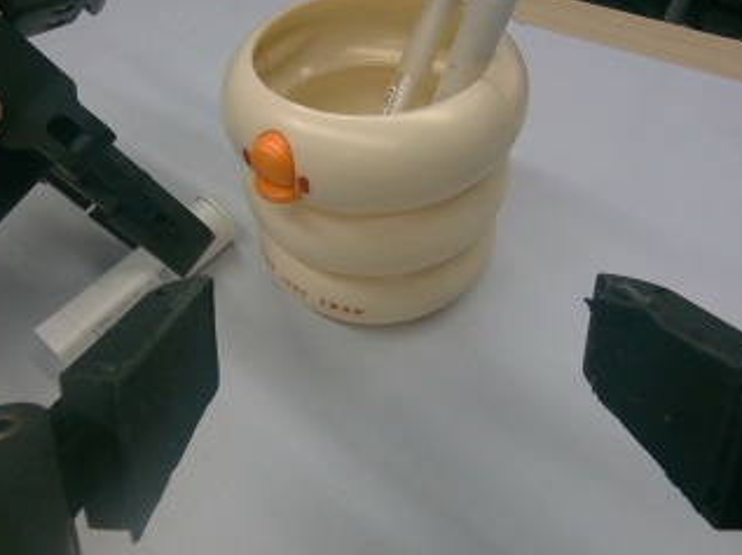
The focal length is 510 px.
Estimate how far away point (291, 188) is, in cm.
15.0
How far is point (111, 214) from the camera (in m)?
0.184
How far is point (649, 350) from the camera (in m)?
0.079
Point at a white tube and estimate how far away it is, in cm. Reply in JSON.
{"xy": [111, 300], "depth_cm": 20.2}
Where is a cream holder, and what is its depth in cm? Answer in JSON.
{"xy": [382, 169], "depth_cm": 14.1}
